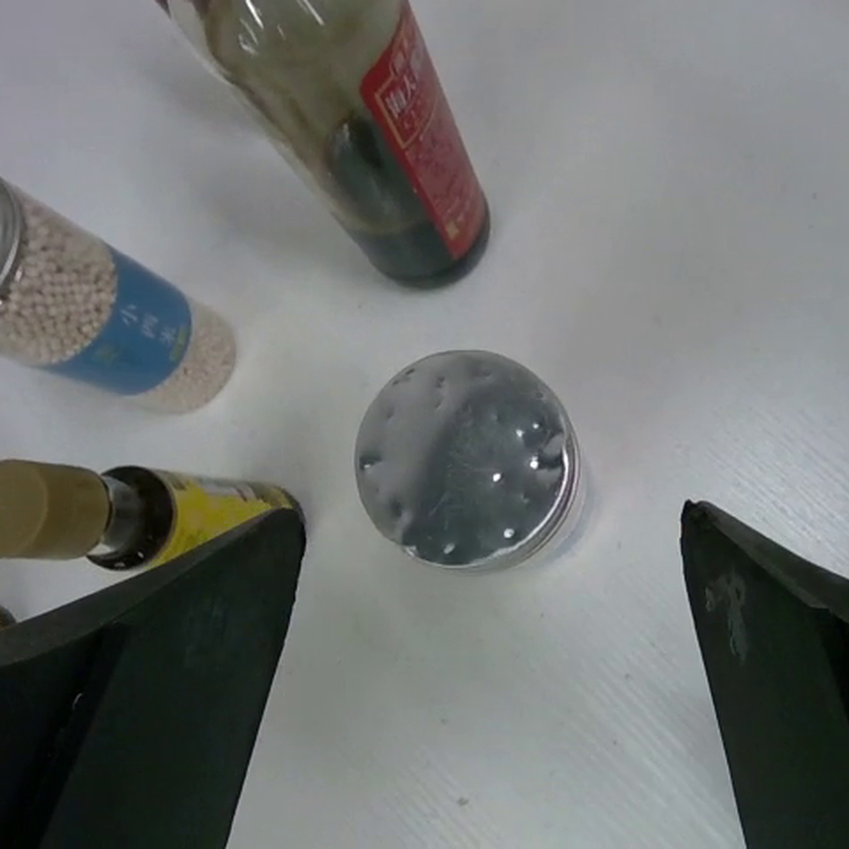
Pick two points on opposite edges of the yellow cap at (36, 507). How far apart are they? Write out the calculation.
True span ≈ 2.7 cm
Edge pixels: (36, 462), (36, 558)
Apparent span = 558 - 462 = 96 px
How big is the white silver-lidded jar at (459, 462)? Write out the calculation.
True span ≈ 5.6 cm
Edge pixels: (358, 479), (577, 443)
Apparent span = √((577 - 358)² + (479 - 443)²) = 222 px
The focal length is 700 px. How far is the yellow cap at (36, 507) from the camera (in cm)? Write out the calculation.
Depth = focal length × true span / apparent span = 700 × 2.7 / 96 = 19.7 cm
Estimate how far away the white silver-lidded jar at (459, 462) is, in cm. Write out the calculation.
Depth = focal length × true span / apparent span = 700 × 5.6 / 222 = 17.7 cm
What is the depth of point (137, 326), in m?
0.283
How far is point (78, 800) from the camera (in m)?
0.074
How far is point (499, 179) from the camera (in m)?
0.350
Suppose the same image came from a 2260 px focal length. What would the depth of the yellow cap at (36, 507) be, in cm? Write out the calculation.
Depth = focal length × true span / apparent span = 2260 × 2.7 / 96 = 63.6 cm
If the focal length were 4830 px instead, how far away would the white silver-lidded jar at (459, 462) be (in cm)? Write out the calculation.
Depth = focal length × true span / apparent span = 4830 × 5.6 / 222 = 121.8 cm
